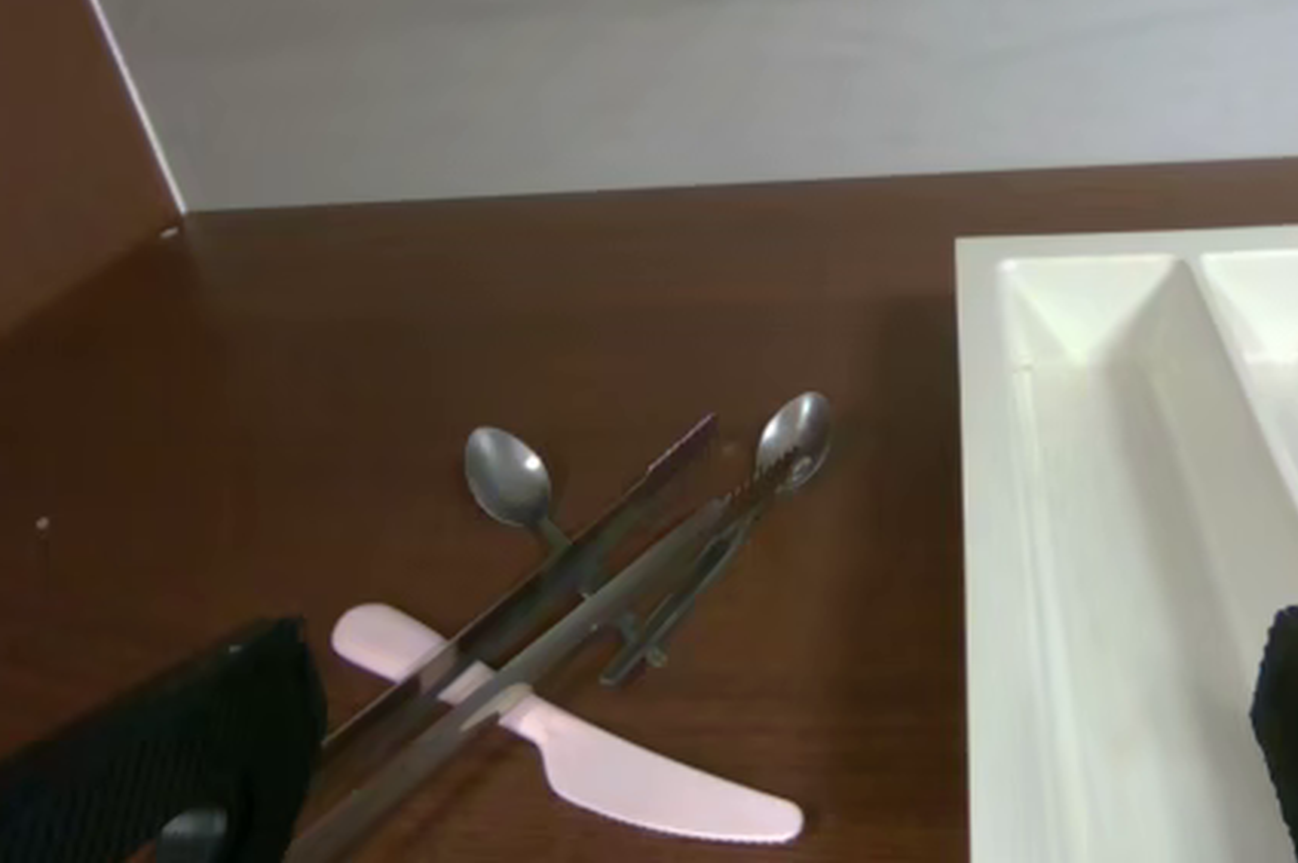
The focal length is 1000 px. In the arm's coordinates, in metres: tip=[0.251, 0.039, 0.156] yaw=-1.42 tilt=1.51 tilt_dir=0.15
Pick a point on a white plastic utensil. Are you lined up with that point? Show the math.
White plastic utensil: pixel (613, 775)
Going straight down, the gripper lands: below the image
Offset right in the image ≈ -0.067 m
Offset up in the image ≈ 0.107 m
Image right, in the arm's axes = (cos(yaw), sin(yaw)) = (cos(-1.42), sin(-1.42)) = (0.150, -0.989)
Image up, in the arm's axes = (-sin(yaw), cos(yaw)) = (0.989, 0.150)
Move = offset right × image right + offset up × image up = -0.067 × (0.150, -0.989) + 0.107 × (0.989, 0.150) = (0.096, 0.082) m
Target = tip + move = (0.251, 0.039) + (0.096, 0.082) = (0.347, 0.121) m
Length of the move = √(0.096² + 0.082²) = 0.126 m
Lined up (within 0.02 m)? 0.126 ≥ 0.02, so no
